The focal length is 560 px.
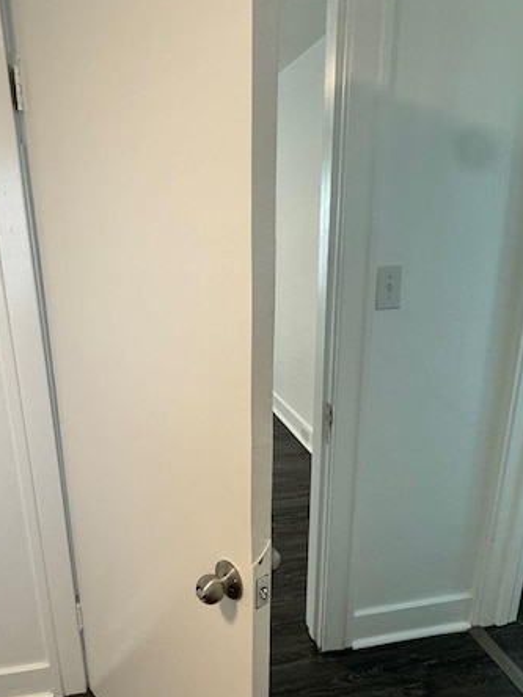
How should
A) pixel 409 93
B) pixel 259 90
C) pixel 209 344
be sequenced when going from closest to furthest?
pixel 259 90 → pixel 209 344 → pixel 409 93

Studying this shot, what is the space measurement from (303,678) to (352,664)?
7.0 inches

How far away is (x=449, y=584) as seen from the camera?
193 centimetres

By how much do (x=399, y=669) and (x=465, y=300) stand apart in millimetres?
1197

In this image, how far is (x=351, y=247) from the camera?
1.55 m

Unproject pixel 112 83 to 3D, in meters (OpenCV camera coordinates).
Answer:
(-0.26, -0.44, 0.97)

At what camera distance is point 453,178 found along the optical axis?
5.22 ft

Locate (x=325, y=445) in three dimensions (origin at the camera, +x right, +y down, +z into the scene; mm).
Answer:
(188, 301, 1702)

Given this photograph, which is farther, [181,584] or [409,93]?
[409,93]

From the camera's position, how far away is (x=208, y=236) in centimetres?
82

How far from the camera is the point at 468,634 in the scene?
6.45ft

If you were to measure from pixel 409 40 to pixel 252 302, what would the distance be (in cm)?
106

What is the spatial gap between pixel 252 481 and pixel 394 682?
1344 mm

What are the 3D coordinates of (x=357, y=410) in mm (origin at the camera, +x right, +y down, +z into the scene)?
(271, 190, 1653)

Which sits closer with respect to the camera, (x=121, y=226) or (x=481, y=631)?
(x=121, y=226)

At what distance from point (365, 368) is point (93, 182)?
0.90 metres

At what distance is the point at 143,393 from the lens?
1.05 meters

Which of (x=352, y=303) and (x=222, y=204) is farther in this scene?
(x=352, y=303)

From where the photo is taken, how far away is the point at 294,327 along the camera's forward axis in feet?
12.5

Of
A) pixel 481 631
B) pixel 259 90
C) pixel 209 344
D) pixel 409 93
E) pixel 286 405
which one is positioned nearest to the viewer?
pixel 259 90

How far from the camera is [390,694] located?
1.70 meters

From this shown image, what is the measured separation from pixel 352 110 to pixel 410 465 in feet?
3.34

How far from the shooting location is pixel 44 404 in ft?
4.70
